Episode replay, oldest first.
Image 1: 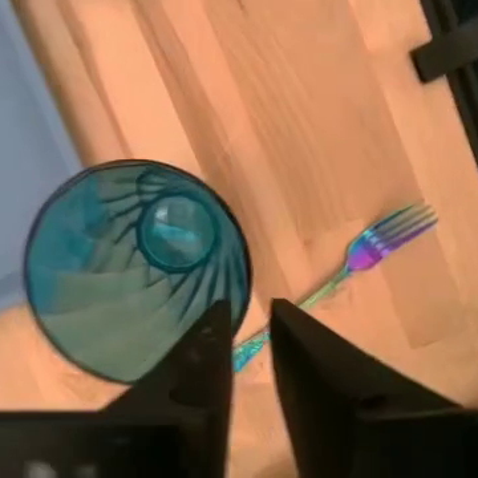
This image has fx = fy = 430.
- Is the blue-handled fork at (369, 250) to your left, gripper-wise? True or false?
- False.
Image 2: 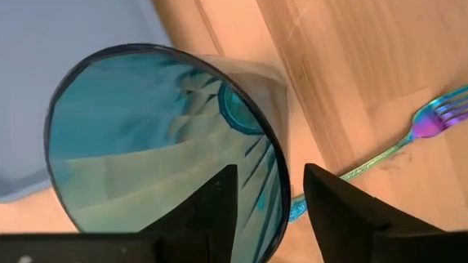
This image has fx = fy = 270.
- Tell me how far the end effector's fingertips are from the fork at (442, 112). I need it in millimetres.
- 167 millimetres.
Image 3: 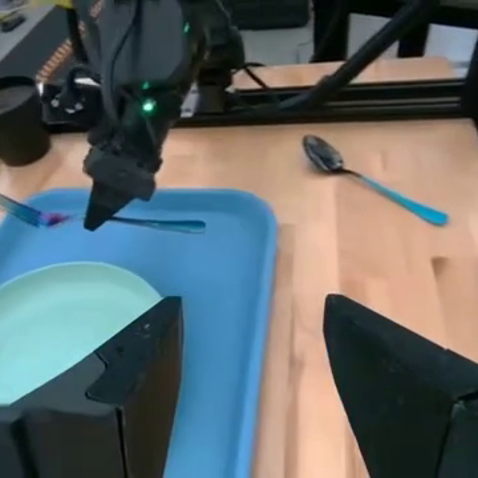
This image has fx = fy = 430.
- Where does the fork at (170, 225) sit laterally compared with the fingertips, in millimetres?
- Should be 64 millimetres to the left.
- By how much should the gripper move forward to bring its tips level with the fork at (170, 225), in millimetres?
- Roughly 407 millimetres ahead of the tips.
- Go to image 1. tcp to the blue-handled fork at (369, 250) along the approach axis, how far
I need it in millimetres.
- 200 millimetres along the approach axis.
